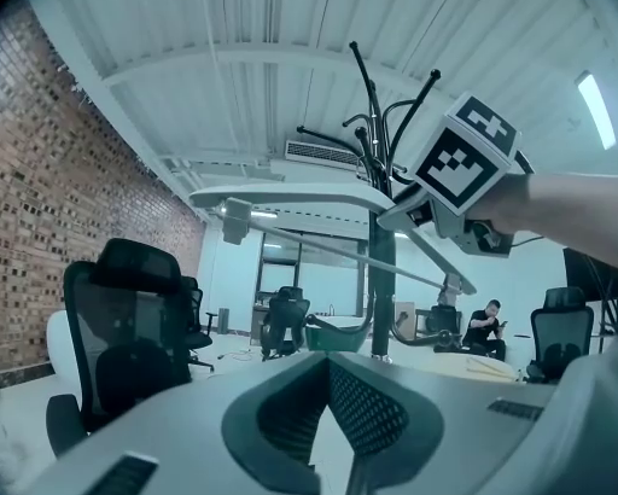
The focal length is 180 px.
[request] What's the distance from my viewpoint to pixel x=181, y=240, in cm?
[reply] It's roughly 426.0 centimetres from the lens.
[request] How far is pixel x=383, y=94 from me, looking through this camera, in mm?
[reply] It's 1884 millimetres away.
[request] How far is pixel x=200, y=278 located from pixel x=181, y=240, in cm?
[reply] Around 146.7 centimetres.
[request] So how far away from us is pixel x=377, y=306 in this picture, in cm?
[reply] I'd say 44.2 centimetres.
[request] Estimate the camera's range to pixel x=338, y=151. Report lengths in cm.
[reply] It's about 263.3 centimetres away.
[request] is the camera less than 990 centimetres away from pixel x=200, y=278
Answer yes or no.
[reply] yes
